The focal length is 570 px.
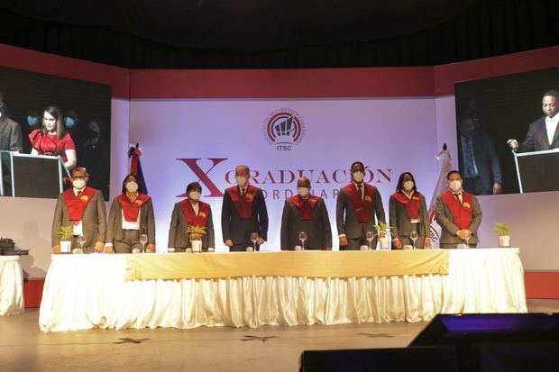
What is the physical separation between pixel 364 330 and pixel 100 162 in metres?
5.15

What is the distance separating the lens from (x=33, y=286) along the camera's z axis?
23.9ft

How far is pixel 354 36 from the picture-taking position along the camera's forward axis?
8852 mm

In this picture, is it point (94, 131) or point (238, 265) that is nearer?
point (238, 265)

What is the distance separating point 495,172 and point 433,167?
2.97 ft

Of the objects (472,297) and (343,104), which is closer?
(472,297)

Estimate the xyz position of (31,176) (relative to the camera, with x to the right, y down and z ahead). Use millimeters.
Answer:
(-3343, -133, 7707)

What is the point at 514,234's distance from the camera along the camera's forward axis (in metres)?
8.07

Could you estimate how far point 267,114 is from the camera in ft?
29.1

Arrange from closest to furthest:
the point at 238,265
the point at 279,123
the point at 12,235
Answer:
the point at 238,265 → the point at 12,235 → the point at 279,123

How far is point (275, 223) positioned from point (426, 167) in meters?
2.45

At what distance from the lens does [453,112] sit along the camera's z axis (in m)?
8.69

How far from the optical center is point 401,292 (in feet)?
16.7

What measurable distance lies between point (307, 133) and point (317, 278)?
4149 mm

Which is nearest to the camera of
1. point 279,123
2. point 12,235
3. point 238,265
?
point 238,265

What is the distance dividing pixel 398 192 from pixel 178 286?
264 cm

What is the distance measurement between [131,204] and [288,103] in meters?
3.75

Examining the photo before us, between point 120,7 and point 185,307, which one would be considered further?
point 120,7

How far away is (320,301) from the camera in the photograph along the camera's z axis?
5.04 meters

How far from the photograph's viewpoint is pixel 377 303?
5.07 m

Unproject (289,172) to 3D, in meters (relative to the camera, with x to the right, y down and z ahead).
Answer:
(0.16, -0.21, 8.76)

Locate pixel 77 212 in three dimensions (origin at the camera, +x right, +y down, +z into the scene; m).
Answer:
(-2.05, 0.27, 5.83)

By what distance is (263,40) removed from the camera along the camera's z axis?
882 cm
